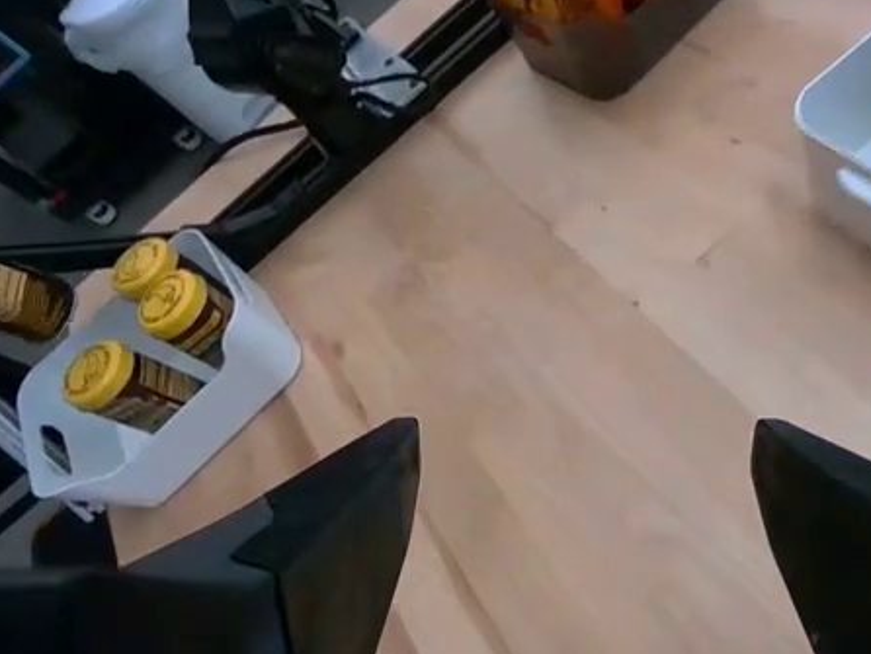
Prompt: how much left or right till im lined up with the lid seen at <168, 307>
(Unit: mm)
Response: 255 millimeters to the left

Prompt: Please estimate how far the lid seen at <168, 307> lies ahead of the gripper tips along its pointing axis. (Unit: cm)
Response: 31.3 centimeters

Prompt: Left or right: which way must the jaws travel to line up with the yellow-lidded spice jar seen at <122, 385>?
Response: Left

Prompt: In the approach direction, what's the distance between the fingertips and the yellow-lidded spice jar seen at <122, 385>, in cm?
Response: 28.4 centimeters

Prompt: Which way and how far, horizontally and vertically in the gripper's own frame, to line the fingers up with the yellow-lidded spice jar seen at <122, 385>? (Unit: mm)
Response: 280 millimeters to the left, 125 millimeters down

